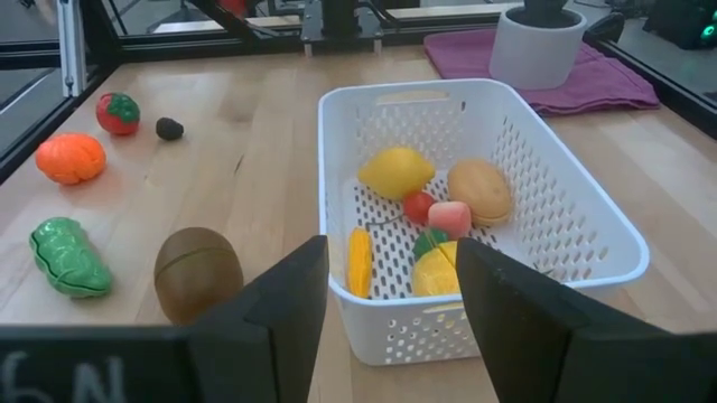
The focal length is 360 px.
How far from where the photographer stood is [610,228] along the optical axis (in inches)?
7.32

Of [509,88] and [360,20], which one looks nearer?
[509,88]

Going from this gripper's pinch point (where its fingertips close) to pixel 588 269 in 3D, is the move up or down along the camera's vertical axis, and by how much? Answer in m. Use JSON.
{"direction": "down", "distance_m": 0.020}

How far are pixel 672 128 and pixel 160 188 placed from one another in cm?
53.3

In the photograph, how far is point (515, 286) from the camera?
7.2 cm

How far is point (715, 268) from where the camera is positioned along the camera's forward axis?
25.9 cm

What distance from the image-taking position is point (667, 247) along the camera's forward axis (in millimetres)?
273

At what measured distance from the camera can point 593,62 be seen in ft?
1.568

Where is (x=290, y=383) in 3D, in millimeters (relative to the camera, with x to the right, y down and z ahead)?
(-13, 36, 70)

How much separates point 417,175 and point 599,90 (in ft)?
0.978

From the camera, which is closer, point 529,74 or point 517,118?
point 517,118

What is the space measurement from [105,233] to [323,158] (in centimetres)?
21.4

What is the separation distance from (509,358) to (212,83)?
525 mm

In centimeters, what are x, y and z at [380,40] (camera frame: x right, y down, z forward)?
(3.5, -24.2, 55.4)

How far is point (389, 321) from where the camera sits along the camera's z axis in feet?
0.542

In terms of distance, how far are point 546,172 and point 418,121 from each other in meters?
0.111

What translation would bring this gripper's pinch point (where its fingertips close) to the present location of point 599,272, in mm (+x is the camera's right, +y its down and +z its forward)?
(116, 20, 79)

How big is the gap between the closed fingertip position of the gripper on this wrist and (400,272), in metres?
0.156

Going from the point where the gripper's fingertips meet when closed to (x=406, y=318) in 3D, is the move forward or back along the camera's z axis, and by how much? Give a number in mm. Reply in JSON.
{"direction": "forward", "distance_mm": 54}

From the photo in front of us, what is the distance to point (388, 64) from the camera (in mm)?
534

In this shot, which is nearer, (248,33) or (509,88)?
(509,88)

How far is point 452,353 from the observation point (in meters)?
0.201

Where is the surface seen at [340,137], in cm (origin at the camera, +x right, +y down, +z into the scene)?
(-1.5, -5.2, 30.3)

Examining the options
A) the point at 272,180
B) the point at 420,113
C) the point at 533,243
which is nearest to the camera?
the point at 533,243

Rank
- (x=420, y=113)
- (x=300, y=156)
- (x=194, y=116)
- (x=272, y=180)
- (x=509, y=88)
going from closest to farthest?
(x=509, y=88), (x=420, y=113), (x=272, y=180), (x=300, y=156), (x=194, y=116)

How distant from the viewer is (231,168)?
36.0 centimetres

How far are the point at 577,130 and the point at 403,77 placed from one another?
225mm
